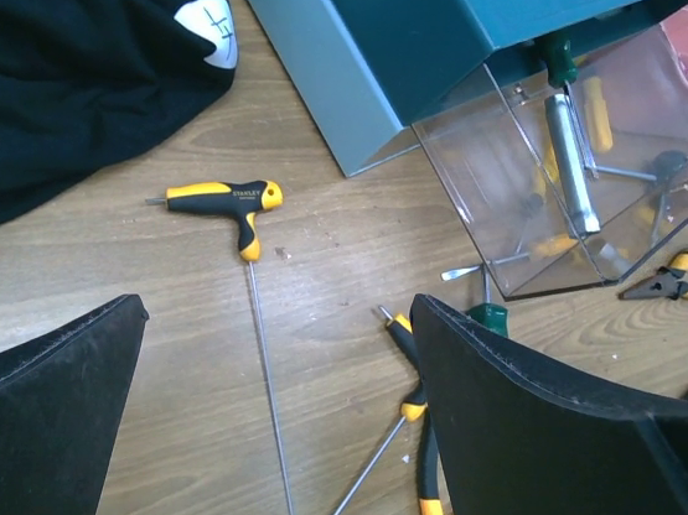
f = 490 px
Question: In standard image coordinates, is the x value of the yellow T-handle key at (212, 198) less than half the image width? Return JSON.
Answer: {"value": "yes"}

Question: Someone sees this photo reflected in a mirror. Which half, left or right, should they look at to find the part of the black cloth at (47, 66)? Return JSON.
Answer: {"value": "right"}

